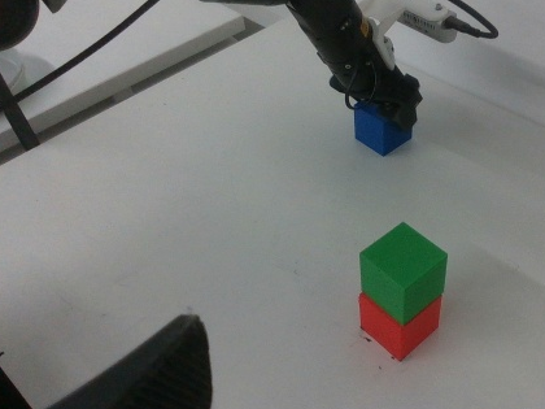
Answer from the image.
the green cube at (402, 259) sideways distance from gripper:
Right by 2.8cm
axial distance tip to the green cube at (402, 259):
31.1cm
